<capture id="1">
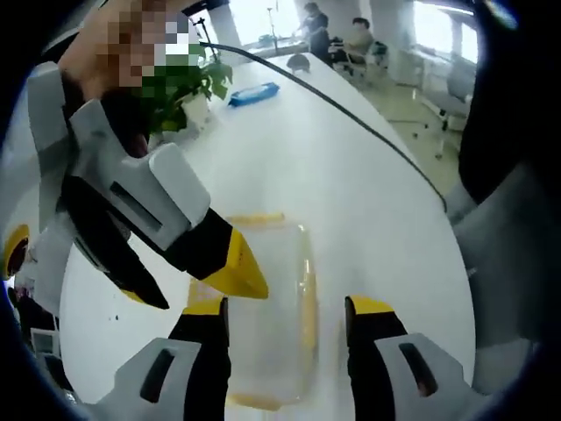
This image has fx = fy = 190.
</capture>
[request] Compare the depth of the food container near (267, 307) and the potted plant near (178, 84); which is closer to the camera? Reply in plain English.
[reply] Weighing the food container near (267, 307) against the potted plant near (178, 84) for camera distance, the nearer is the food container.
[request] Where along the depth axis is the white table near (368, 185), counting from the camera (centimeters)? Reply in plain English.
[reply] The distance between the lens and the white table near (368, 185) is 26.9 centimeters.
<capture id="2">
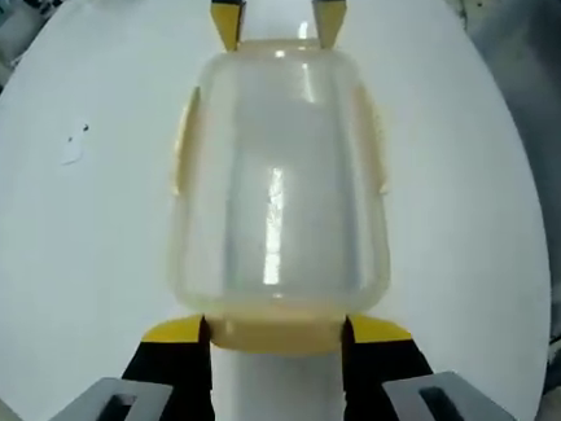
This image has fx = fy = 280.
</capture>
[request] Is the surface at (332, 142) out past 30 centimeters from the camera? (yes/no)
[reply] No
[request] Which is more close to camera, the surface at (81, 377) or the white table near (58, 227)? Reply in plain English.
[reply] The nearer to the camera, of the surface at (81, 377) and the white table near (58, 227), is the surface at (81, 377).
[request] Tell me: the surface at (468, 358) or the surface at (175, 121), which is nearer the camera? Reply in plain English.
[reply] Comparing the surface at (468, 358) and the surface at (175, 121), the smaller distance from the camera belongs to the surface at (468, 358).
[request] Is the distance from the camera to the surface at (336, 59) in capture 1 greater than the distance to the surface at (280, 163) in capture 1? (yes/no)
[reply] Yes
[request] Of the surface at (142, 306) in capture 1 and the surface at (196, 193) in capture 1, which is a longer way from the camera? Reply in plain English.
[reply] Looking at the surface at (142, 306) in capture 1 and the surface at (196, 193) in capture 1, the one further back is the surface at (142, 306) in capture 1.
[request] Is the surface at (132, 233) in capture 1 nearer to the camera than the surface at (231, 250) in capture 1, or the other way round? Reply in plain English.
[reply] Of the surface at (231, 250) in capture 1 and the surface at (132, 233) in capture 1, the one in front from the camera's view is the surface at (231, 250) in capture 1.
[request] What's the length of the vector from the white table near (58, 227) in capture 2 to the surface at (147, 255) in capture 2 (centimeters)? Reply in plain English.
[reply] In the real scene, the white table near (58, 227) in capture 2 and the surface at (147, 255) in capture 2 are separated by 16.1 centimeters, point to point.
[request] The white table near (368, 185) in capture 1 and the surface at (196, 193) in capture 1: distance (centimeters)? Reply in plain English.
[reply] The distance separating the white table near (368, 185) in capture 1 and the surface at (196, 193) in capture 1 is roughly 26.4 centimeters.
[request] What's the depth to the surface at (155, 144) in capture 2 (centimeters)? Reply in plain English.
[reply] The surface at (155, 144) in capture 2 is at a depth of 28.8 centimeters.
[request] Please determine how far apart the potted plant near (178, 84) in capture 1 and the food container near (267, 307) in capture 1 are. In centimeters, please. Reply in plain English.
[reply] The distance from the potted plant near (178, 84) in capture 1 to the food container near (267, 307) in capture 1 is 54.3 centimeters.
